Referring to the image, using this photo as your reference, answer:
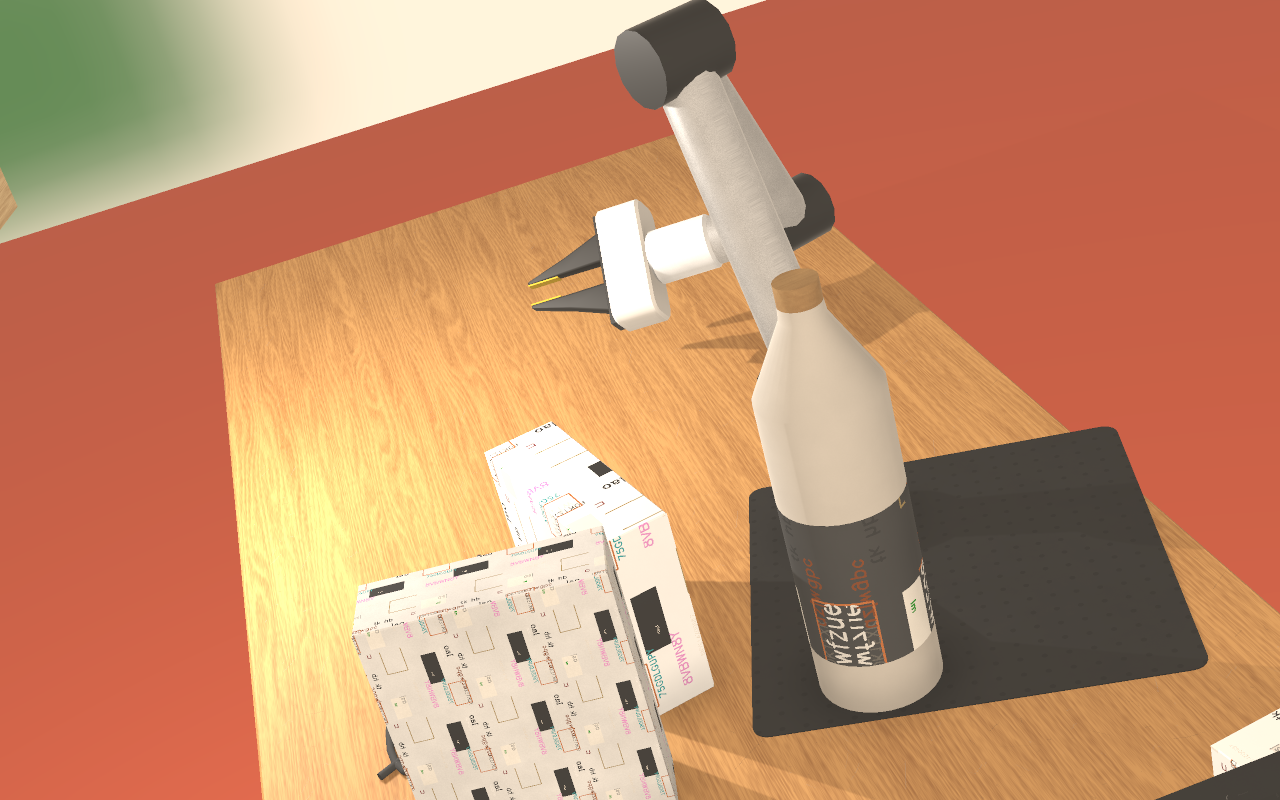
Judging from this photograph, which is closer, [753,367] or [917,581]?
[917,581]

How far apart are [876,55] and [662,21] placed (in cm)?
384.6

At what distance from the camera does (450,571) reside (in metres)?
1.069

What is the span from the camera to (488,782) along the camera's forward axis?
3.573ft

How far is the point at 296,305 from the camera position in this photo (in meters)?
2.083

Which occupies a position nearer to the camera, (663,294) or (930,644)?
(930,644)

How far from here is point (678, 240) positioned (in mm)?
1561

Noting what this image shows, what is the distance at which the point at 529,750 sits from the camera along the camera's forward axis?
3.542ft

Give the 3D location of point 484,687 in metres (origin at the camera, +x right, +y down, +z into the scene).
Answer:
(-0.097, 0.180, 1.055)

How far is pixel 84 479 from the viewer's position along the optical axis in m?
3.706

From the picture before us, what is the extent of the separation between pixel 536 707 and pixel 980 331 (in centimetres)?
238.1

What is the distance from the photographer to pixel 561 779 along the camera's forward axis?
42.99 inches

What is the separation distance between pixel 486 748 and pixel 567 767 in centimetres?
5.4

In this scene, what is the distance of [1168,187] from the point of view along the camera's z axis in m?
3.673

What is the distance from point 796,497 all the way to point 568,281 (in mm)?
899

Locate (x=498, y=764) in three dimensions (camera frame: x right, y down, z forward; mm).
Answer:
(-91, 234, 1083)

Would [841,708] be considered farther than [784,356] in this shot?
Yes
